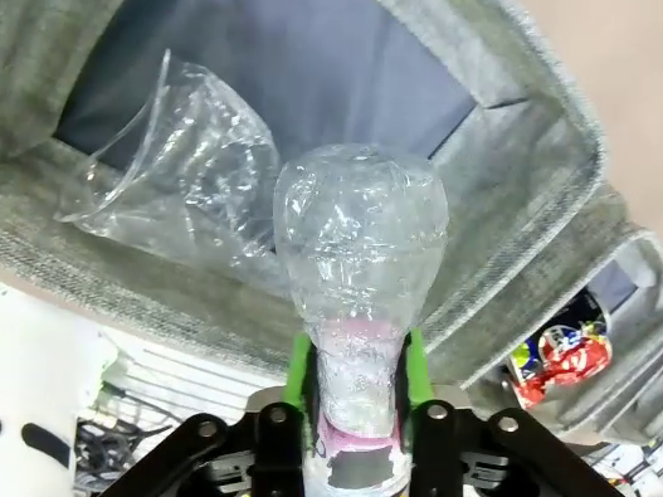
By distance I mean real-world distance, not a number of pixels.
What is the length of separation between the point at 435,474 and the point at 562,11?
28.8 centimetres

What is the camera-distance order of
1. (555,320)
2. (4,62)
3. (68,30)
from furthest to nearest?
(555,320) > (68,30) > (4,62)

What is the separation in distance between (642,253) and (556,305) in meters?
0.208

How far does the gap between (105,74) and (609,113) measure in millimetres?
352

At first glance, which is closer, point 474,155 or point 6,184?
point 6,184

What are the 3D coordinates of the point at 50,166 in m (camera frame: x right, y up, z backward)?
(-0.161, 0.046, -0.224)

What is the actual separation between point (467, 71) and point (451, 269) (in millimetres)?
124

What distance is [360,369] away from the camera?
0.125m

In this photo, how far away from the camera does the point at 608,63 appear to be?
274 millimetres

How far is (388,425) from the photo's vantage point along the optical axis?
0.432 ft

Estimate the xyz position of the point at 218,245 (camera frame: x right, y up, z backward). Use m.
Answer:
(-0.073, 0.002, -0.288)

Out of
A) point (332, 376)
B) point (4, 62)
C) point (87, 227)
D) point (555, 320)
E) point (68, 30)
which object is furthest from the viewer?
point (555, 320)

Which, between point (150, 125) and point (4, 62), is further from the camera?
point (150, 125)

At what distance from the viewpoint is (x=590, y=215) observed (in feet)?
0.951

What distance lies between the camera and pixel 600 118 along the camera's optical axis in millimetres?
303

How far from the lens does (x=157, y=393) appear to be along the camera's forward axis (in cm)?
58.5

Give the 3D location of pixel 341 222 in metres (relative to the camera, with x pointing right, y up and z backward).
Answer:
(0.003, 0.007, -0.117)

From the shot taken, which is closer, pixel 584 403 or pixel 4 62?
pixel 4 62

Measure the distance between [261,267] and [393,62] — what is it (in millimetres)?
157

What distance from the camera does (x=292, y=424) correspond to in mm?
103

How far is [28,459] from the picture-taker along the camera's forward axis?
0.293 meters

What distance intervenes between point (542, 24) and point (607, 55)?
69mm

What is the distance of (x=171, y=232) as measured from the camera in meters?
0.273
